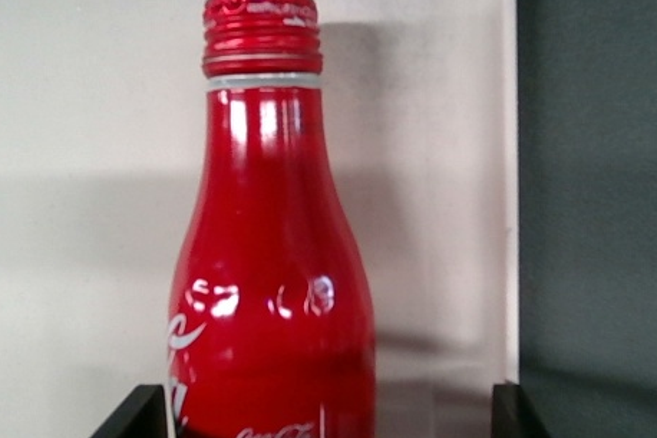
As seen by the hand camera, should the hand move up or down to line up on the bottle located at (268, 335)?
Up.
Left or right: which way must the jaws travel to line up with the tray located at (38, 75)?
Left.
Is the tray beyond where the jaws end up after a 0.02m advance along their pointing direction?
Yes.
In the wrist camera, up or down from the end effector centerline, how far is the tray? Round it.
Up 0.09m.
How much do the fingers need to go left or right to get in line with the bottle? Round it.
Left 0.01m.
